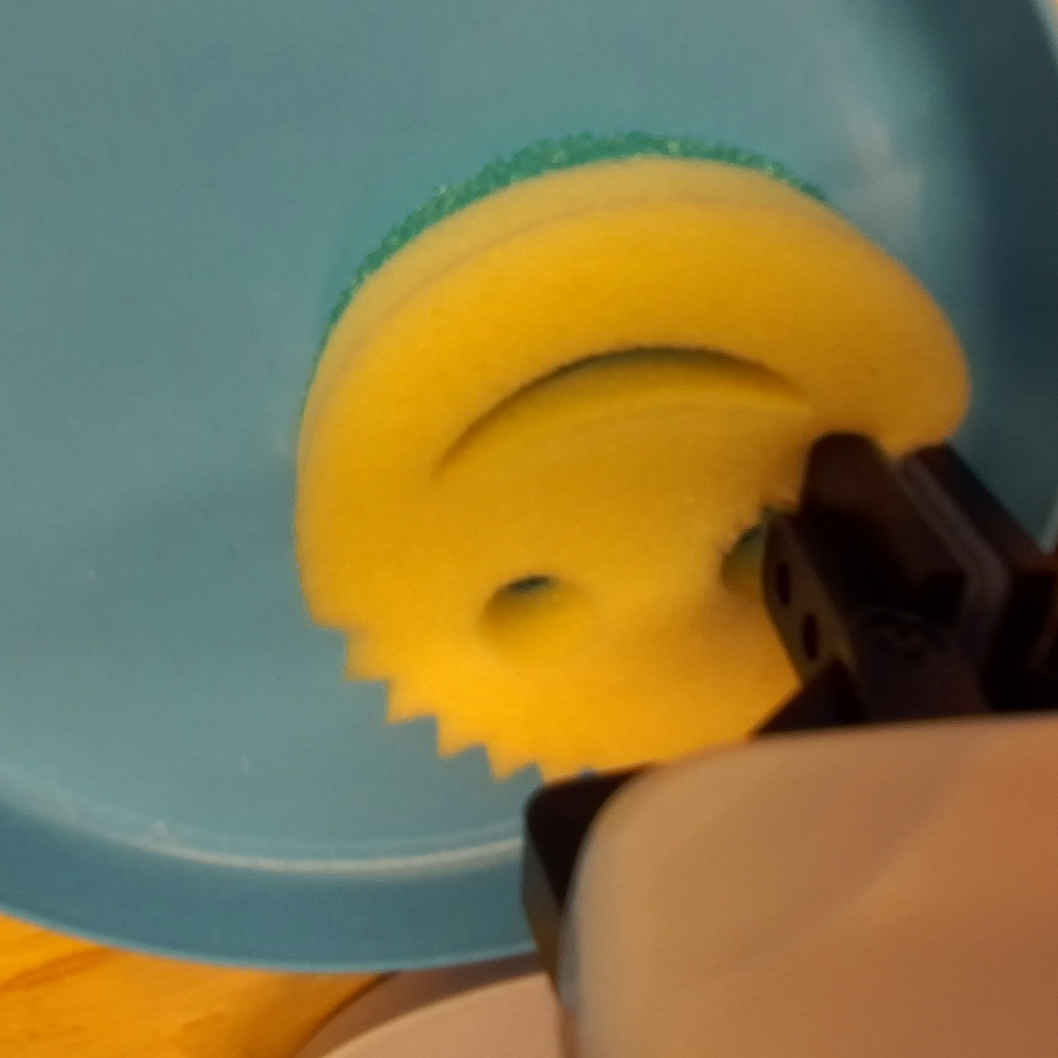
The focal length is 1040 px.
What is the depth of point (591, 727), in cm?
18.3
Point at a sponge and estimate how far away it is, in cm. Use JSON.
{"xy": [629, 321], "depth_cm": 13.8}
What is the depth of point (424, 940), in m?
0.230
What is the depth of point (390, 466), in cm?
15.0
